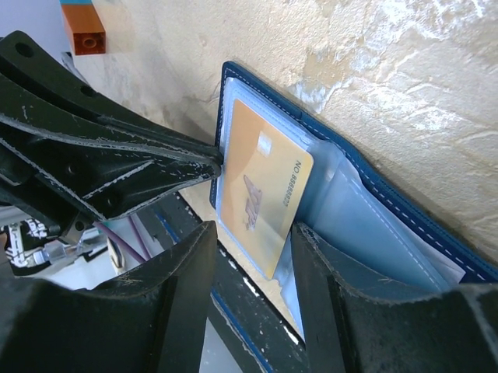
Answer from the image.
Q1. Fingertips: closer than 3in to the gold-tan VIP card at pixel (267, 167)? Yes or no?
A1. Yes

